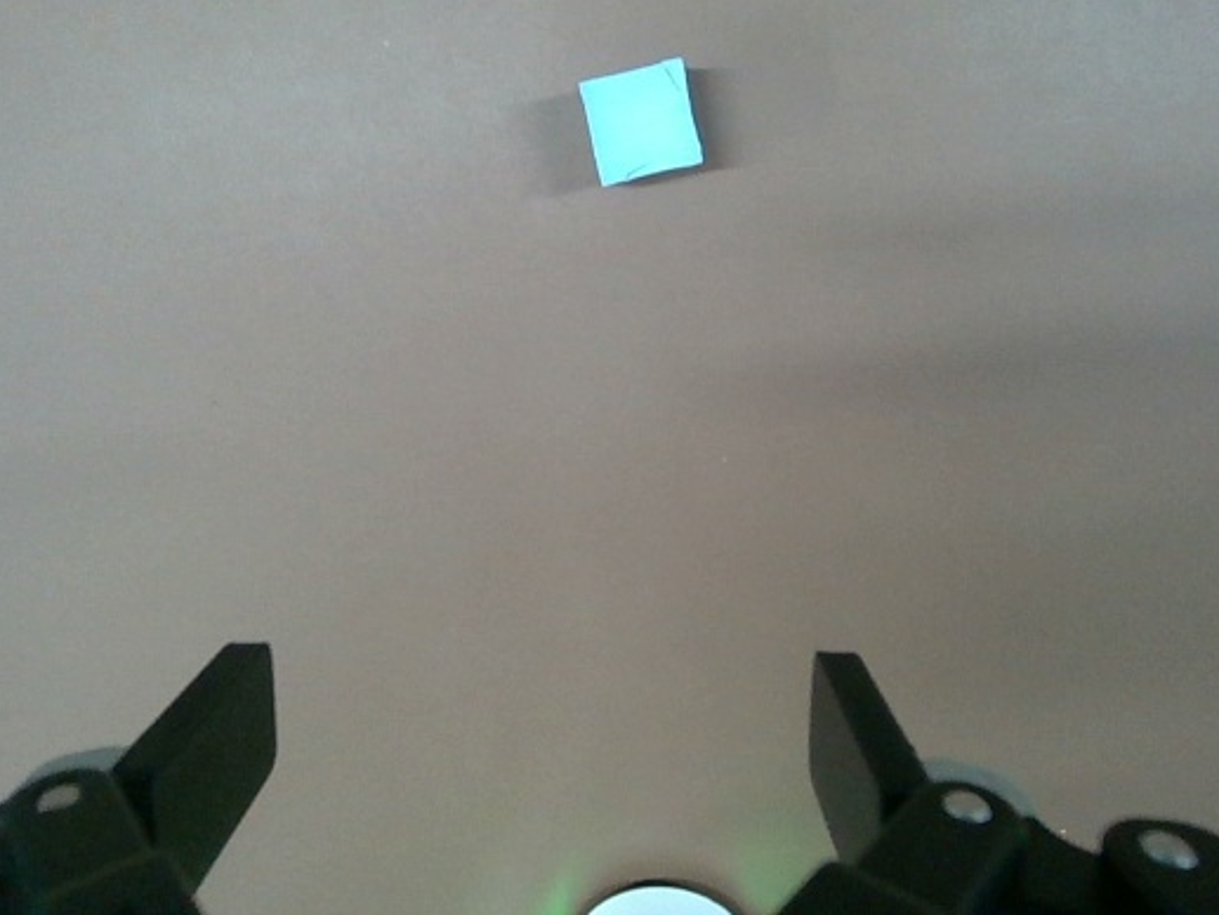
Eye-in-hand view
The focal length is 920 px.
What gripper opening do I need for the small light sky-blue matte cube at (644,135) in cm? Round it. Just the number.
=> 6
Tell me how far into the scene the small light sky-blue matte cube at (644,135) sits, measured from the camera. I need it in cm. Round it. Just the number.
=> 52
